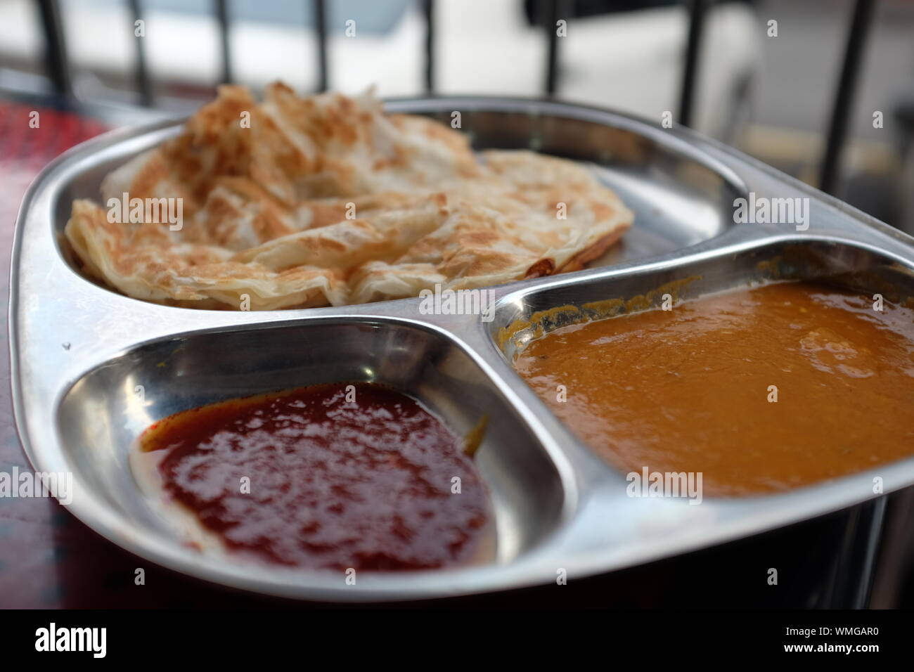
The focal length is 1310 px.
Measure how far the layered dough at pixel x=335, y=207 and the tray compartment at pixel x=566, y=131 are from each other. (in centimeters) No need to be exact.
about 10 cm

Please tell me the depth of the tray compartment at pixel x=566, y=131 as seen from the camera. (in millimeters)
about 424 mm

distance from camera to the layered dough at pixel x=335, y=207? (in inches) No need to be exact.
about 14 in

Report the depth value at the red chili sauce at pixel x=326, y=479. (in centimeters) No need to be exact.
about 27 cm

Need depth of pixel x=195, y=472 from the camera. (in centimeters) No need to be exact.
about 28 cm

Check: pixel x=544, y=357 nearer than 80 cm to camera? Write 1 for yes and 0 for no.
1

